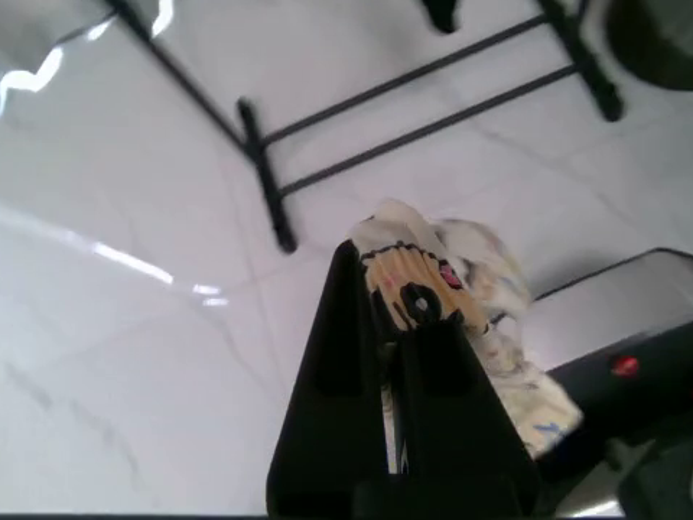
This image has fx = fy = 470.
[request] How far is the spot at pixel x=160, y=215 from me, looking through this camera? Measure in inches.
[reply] Approximately 43.1 in.
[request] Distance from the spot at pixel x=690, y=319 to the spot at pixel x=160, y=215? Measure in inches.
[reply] It comes to 40.1 in.
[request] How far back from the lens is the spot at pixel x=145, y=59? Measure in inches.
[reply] That's 48.1 in.
